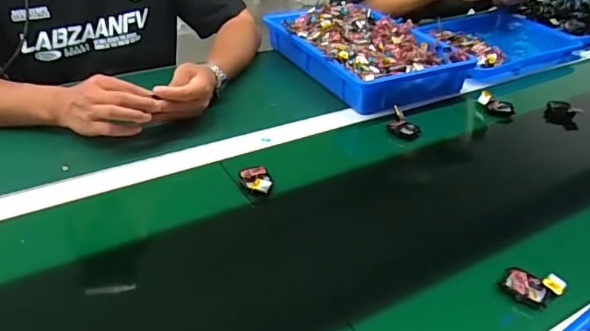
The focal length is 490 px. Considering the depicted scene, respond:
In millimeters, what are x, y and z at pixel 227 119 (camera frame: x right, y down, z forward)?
(-106, -73, 770)

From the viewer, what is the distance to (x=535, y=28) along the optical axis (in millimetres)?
1070

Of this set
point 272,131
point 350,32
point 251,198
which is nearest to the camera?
point 251,198

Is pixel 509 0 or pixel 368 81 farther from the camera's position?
pixel 509 0

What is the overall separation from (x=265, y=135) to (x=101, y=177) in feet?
0.75

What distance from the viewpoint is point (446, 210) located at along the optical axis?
1.51 meters

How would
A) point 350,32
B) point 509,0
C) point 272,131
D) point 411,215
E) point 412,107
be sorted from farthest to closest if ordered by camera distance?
point 411,215, point 509,0, point 350,32, point 412,107, point 272,131

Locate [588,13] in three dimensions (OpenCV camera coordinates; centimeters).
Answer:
(69.1, -35.8, 111.8)

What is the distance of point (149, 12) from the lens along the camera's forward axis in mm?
893

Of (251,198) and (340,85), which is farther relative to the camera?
(340,85)

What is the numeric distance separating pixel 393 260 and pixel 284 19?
0.93 m

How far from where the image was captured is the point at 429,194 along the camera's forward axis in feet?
5.08

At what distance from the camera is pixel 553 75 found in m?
1.05

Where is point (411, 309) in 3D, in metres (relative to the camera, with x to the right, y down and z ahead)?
(0.121, 0.150, 0.509)

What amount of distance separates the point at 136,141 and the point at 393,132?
37.6cm

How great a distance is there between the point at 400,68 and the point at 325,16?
24.9cm

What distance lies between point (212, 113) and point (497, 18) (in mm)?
771

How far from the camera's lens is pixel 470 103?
0.82 m

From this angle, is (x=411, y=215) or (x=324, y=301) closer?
(x=324, y=301)

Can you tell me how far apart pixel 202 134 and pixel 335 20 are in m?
0.40

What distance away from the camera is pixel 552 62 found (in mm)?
1001

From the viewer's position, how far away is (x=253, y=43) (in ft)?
2.97

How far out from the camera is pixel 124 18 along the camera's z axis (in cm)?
87.1
